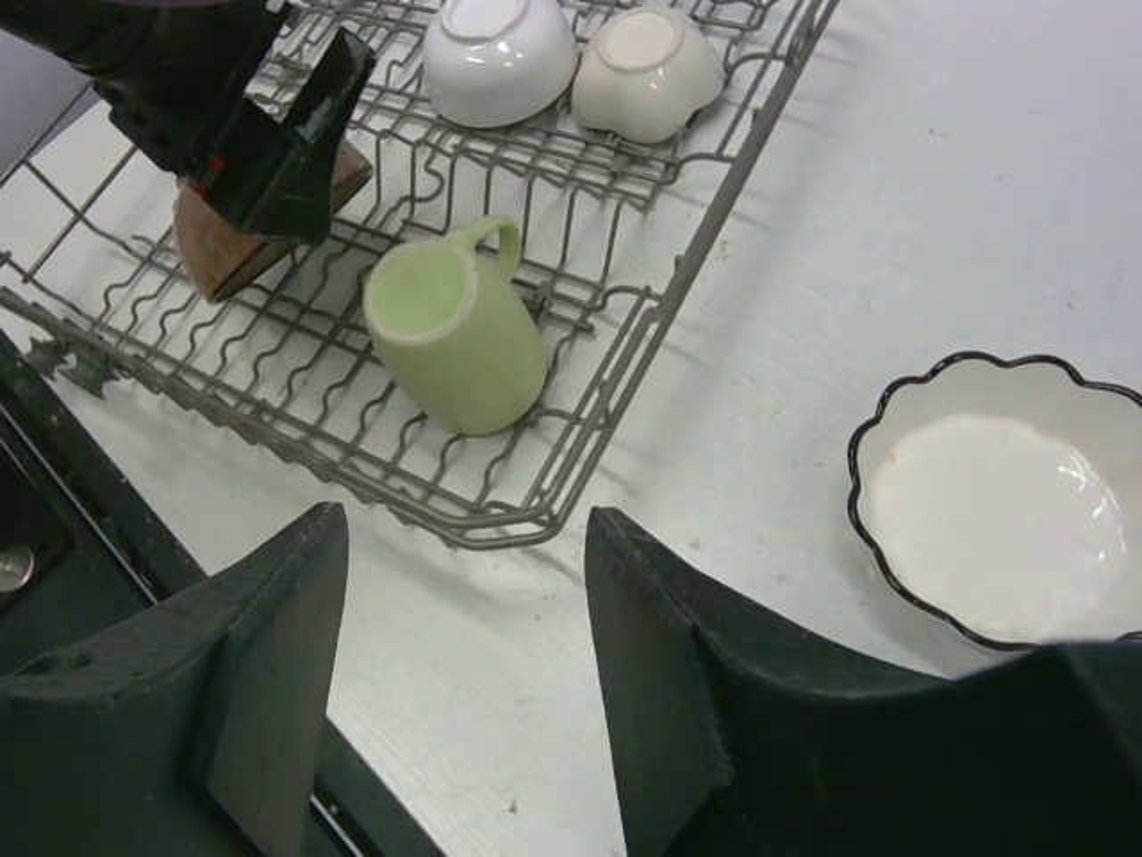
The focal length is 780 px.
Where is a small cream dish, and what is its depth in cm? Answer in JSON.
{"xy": [645, 68], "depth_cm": 47.8}
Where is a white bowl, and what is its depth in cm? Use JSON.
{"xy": [496, 54], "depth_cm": 49.9}
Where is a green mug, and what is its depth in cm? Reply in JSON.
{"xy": [452, 329], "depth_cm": 35.5}
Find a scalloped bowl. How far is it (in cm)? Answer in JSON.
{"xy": [1032, 499], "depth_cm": 36.5}
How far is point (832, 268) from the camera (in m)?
0.448
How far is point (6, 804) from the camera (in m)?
0.046
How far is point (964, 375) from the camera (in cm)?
36.8
